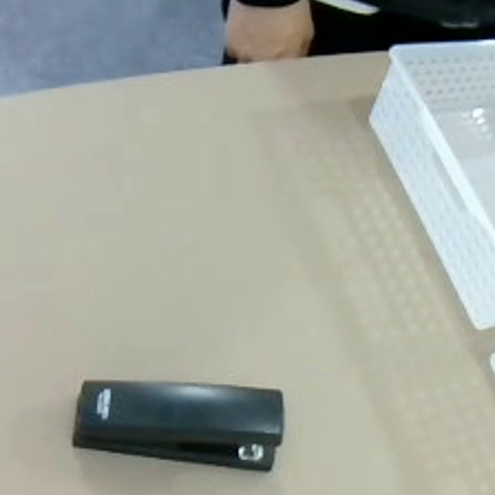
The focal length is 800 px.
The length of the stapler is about 4 in.
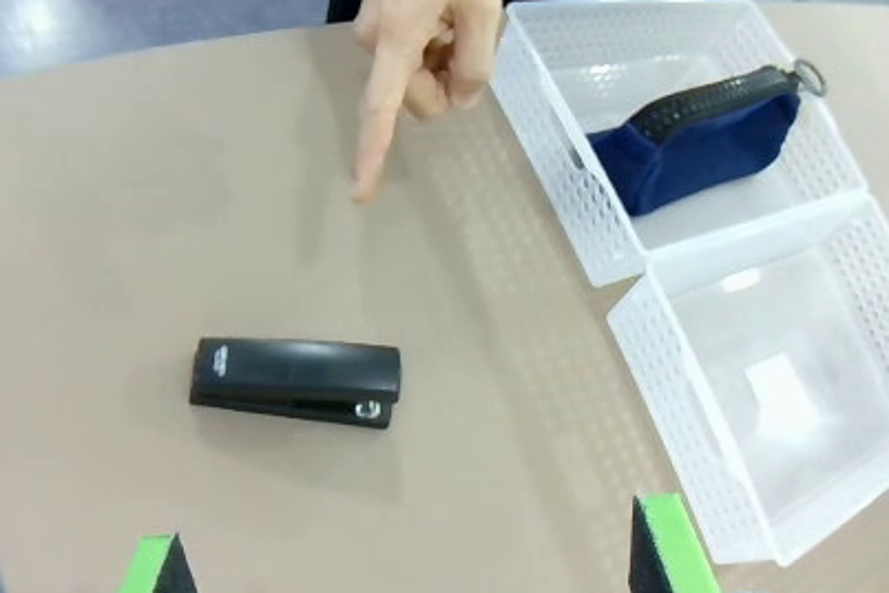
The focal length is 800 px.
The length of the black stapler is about 4 in.
